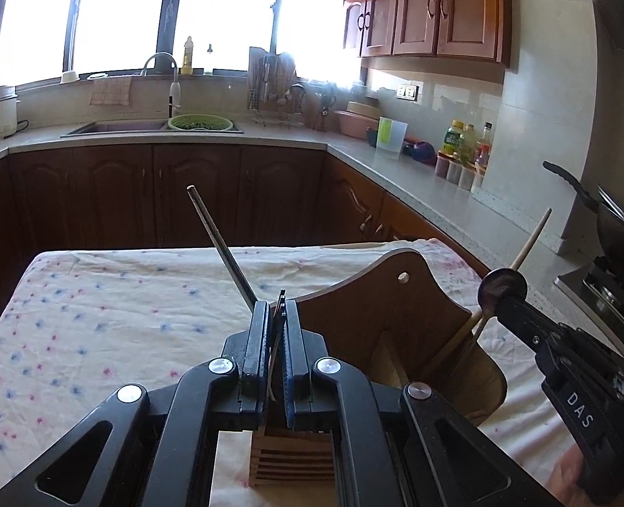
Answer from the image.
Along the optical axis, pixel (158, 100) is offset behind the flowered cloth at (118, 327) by 1009 mm.
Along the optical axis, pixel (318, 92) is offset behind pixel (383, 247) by 888 mm.
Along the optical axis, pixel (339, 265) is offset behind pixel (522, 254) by 310 mm.
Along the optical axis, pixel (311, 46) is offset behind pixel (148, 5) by 489 mm.
